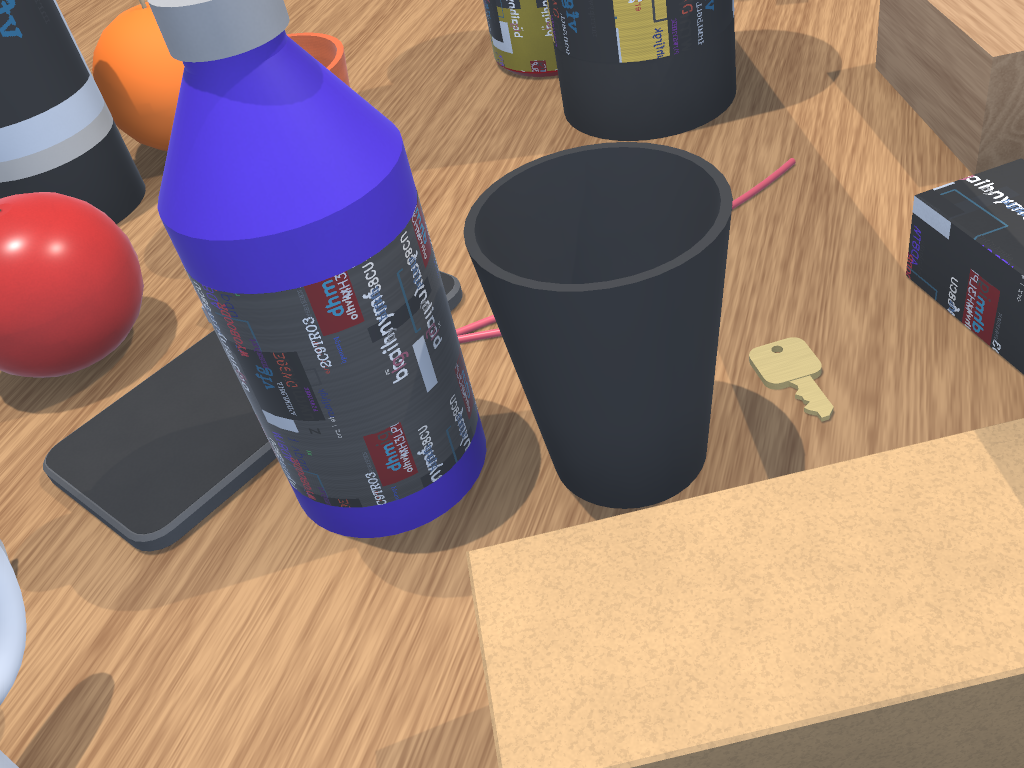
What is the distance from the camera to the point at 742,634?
19.2 centimetres

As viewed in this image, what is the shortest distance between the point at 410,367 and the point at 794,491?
4.47 inches

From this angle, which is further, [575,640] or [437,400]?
[437,400]

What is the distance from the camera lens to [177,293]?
443 millimetres

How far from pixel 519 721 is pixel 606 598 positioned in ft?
0.105

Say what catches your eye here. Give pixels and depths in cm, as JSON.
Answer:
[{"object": "key", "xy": [792, 372], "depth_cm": 32.9}]

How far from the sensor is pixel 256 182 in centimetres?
23.4

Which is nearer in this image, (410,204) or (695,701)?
(695,701)

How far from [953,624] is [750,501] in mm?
48

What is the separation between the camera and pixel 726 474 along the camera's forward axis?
30.5cm

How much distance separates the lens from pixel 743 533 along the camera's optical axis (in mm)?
210

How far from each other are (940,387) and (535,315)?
15.1 cm

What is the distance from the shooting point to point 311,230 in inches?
9.37

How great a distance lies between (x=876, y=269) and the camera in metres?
0.366

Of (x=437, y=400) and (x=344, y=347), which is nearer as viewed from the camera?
(x=344, y=347)

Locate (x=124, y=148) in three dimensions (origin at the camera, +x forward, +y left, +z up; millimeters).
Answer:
(509, 202, 123)

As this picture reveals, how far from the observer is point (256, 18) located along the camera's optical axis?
0.225 m

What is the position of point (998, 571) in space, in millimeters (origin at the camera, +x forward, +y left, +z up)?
(192, -96, -37)
